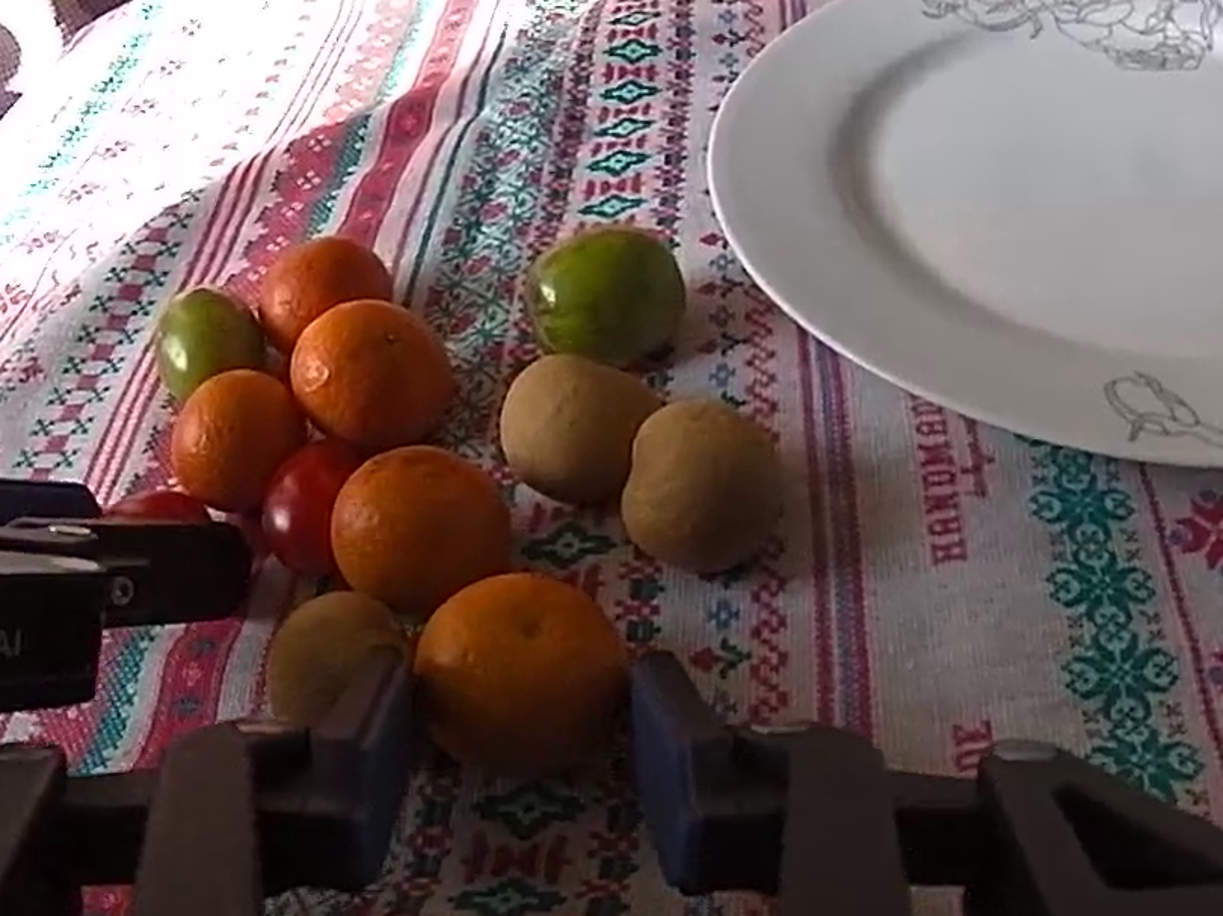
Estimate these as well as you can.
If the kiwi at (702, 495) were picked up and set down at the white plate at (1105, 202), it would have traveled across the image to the right.
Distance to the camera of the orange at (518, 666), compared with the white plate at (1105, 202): closer.
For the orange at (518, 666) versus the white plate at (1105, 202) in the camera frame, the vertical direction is down.
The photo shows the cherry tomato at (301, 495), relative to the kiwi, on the left.
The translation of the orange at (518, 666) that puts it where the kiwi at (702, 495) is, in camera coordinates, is 1.2 inches right, 0.9 inches up and 1.0 inches forward.
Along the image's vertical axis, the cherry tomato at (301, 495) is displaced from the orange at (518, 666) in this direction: up.
